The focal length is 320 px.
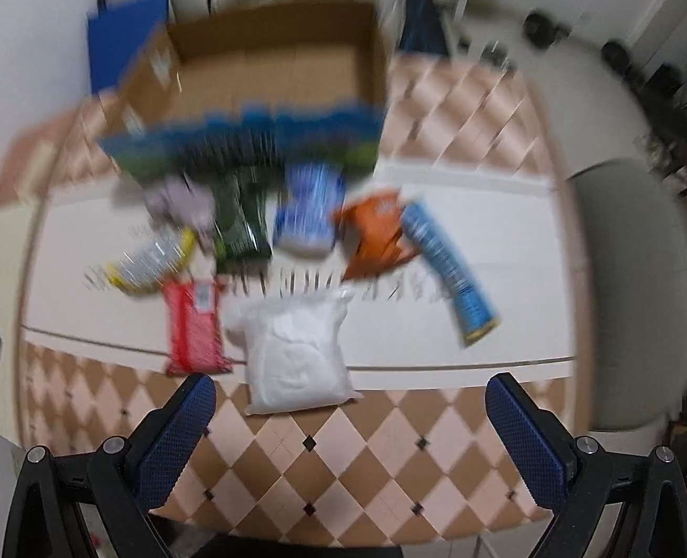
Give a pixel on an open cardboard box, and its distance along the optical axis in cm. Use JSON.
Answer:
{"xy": [269, 68], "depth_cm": 34.0}

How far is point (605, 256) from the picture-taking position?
30.4cm

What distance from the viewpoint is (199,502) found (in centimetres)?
23.5

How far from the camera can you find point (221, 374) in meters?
0.266

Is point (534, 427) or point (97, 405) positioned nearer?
point (534, 427)

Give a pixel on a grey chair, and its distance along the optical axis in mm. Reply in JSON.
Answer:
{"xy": [626, 288], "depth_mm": 278}

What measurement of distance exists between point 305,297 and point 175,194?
16.1cm

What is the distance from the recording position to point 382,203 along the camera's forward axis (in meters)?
0.268

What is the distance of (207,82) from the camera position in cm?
33.7

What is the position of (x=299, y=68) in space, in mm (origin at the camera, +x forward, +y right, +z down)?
(339, -56, -262)

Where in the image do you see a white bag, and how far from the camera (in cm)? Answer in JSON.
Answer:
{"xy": [295, 351], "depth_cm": 23.8}

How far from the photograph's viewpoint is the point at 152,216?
0.933 feet

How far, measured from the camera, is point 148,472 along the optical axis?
6.3 cm

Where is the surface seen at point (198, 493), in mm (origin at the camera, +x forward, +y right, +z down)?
(237, -141, 205)

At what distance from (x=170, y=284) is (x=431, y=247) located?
241 mm

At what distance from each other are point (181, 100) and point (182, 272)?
0.233 meters

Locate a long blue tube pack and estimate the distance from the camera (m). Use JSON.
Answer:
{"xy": [450, 267], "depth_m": 0.269}

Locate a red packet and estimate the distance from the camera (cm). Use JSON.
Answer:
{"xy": [193, 330], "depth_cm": 25.6}

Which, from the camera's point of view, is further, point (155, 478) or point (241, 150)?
point (241, 150)

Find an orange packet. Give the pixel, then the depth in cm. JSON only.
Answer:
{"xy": [377, 233], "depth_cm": 25.6}

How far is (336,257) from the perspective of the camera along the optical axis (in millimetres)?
291
